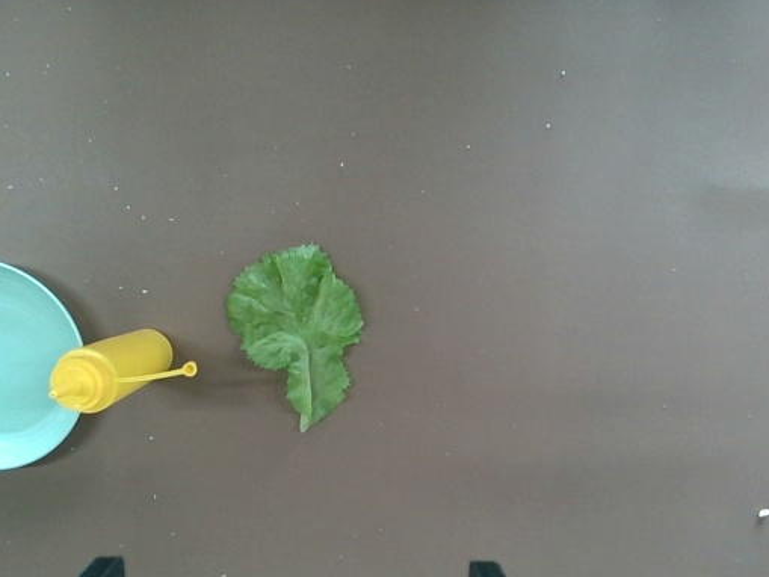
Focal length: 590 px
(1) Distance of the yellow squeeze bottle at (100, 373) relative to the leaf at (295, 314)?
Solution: Around 0.19 metres
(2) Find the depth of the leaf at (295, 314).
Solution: Around 0.54 metres
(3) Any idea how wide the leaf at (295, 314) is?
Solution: Around 0.11 metres
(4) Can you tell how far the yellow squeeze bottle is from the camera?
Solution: Around 0.41 metres
